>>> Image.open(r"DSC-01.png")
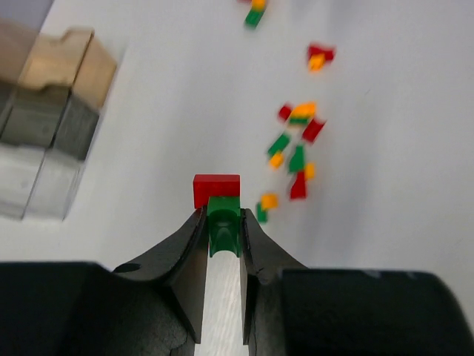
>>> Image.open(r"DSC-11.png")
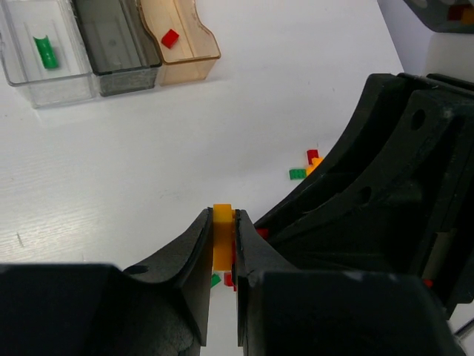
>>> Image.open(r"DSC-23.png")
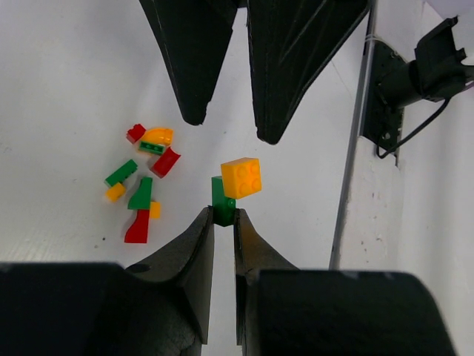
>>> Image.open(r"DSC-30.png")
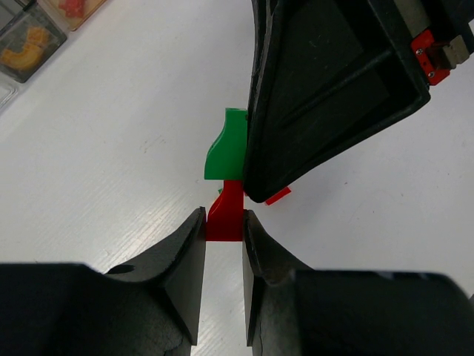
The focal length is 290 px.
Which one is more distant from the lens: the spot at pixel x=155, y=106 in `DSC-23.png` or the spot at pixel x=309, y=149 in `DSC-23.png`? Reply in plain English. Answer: The spot at pixel x=309, y=149 in `DSC-23.png` is farther.
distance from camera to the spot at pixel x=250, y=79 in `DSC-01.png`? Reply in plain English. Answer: 385 millimeters or so.
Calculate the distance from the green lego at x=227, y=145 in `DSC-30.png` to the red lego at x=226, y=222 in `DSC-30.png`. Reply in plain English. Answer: They're about 38 millimeters apart.
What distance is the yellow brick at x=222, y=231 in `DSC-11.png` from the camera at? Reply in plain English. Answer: Roughly 140 millimeters from the viewpoint.
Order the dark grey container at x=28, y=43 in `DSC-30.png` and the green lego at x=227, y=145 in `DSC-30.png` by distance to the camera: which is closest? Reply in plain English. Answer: The green lego is in front.
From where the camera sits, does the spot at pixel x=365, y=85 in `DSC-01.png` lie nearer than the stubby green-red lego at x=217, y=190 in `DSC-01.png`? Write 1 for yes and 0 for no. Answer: 0
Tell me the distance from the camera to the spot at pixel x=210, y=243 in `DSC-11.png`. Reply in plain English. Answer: Maybe 122 millimeters.
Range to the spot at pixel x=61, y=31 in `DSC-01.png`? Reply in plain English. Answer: Roughly 451 millimeters from the viewpoint.
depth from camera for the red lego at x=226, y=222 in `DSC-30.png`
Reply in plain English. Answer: It's about 120 millimeters away.
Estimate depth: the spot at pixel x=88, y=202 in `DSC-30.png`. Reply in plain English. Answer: I'd say 313 millimeters.
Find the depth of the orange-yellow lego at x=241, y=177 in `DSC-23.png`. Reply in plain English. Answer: Somewhere near 132 millimeters.
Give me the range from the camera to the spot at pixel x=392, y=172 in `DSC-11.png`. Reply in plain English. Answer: Estimated at 109 millimeters.
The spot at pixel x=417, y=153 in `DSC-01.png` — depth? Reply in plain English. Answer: It's 333 millimeters away.
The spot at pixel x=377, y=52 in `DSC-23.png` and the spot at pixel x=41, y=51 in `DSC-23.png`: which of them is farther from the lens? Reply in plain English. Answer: The spot at pixel x=377, y=52 in `DSC-23.png` is more distant.
